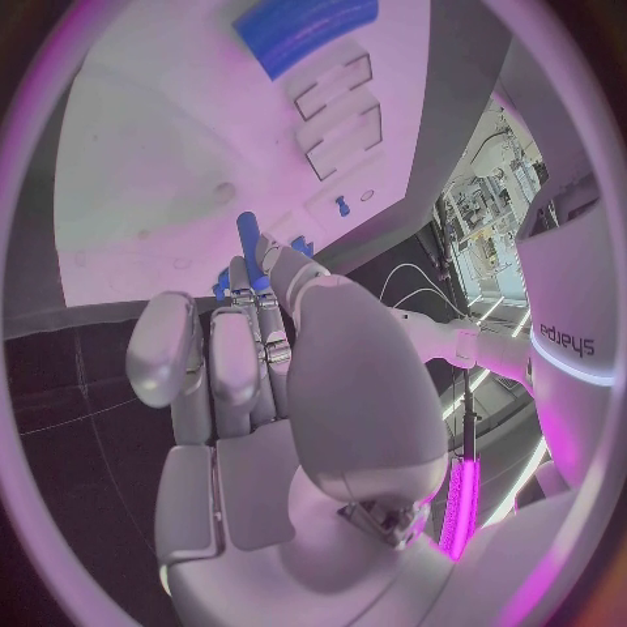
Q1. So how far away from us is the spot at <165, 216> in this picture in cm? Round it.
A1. 12 cm

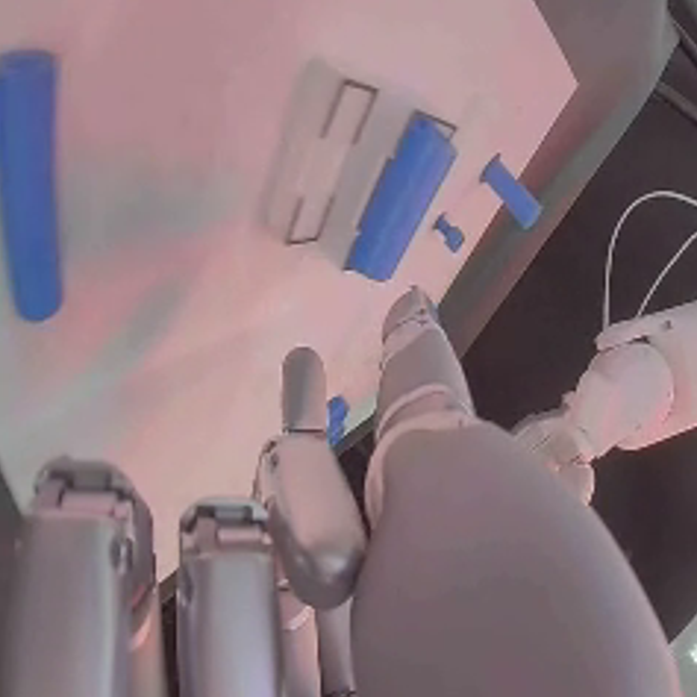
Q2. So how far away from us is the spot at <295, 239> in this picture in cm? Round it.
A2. 16 cm

